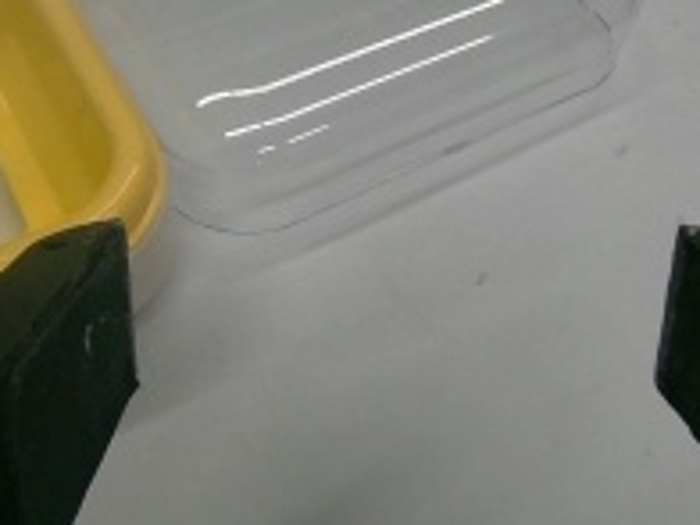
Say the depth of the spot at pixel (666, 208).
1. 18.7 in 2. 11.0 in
2
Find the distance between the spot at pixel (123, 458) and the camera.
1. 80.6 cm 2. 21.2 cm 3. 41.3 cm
2
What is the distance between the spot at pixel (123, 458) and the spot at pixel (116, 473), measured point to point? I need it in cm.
0.4 cm
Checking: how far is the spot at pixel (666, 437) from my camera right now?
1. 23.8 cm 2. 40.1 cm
1
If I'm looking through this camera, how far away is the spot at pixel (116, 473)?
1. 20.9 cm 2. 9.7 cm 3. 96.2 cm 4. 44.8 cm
1
